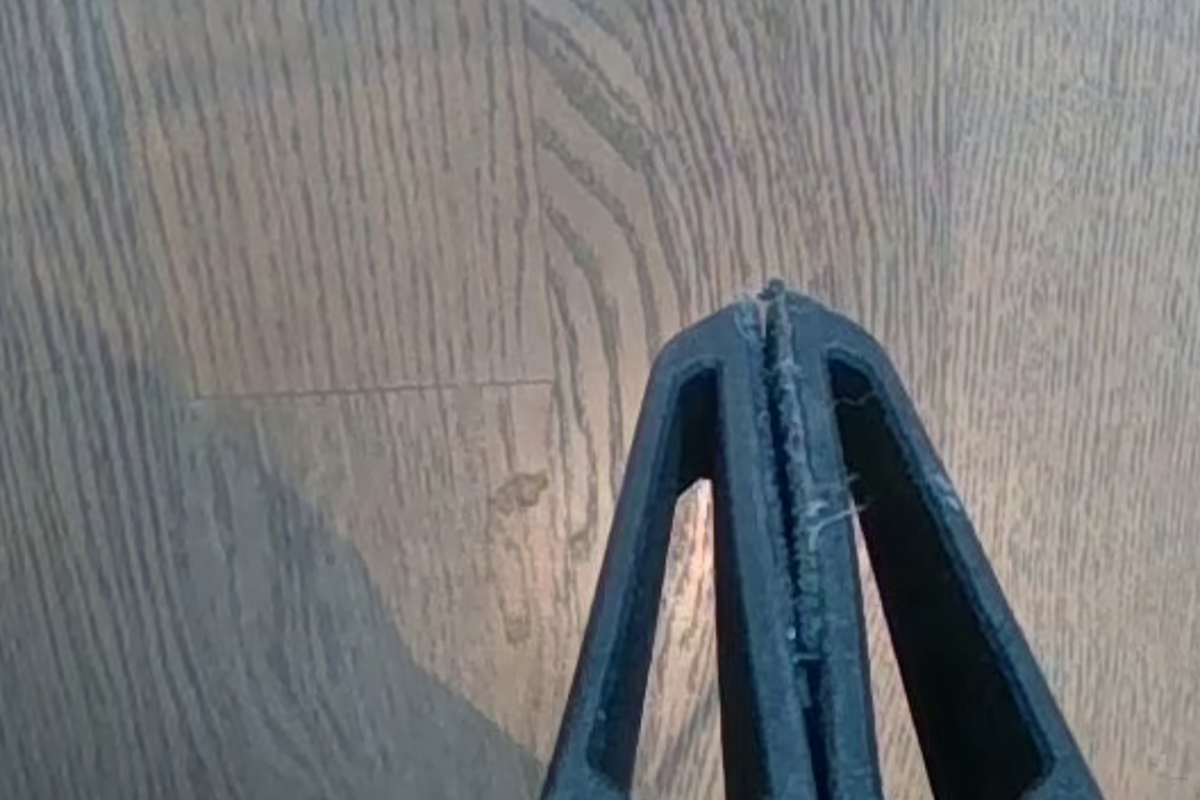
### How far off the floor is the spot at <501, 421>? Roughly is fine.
0 centimeters

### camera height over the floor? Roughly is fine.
44 centimeters

